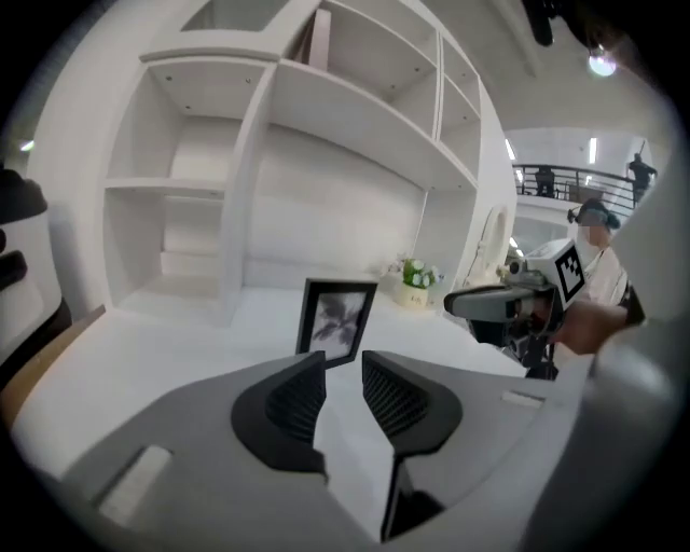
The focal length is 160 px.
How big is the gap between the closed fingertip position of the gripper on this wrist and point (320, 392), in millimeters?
41

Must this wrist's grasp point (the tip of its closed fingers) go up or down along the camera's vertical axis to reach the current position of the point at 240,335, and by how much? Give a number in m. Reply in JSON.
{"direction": "down", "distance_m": 0.065}

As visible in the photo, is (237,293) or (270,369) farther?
(237,293)

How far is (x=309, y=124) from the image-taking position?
1.218 ft

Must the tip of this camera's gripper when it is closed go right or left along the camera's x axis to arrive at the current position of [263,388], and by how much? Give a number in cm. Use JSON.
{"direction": "left", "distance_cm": 4.5}

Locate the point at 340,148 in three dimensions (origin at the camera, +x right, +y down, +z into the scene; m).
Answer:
(-0.019, -0.436, 0.483)

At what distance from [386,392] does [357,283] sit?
16.4cm

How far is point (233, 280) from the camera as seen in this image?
1.035 feet

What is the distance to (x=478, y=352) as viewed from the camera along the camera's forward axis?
37.6cm

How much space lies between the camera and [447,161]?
39.2cm

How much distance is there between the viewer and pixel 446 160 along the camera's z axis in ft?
1.28

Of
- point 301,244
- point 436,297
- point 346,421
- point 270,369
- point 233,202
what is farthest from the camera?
point 436,297

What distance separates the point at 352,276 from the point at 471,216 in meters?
0.53

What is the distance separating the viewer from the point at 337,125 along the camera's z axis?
1.189 ft

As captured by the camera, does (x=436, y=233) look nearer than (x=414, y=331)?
No

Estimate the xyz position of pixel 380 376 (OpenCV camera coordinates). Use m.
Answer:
(0.019, 0.058, 0.082)

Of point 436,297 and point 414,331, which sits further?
point 436,297

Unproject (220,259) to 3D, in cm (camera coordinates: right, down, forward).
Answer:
(-20.9, -2.4, 23.3)

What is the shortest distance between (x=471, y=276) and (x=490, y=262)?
0.56 metres

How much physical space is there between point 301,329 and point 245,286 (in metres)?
0.37

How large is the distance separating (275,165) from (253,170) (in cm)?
11.7

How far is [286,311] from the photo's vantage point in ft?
1.31

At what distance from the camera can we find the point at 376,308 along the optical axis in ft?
1.73

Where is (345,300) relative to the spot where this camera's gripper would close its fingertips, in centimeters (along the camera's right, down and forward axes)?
(-0.8, -1.5, 11.9)

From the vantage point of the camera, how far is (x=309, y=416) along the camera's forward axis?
0.273ft

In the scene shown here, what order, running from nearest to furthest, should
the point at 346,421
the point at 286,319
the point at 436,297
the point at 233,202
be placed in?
1. the point at 346,421
2. the point at 233,202
3. the point at 286,319
4. the point at 436,297

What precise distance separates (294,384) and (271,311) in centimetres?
34.8
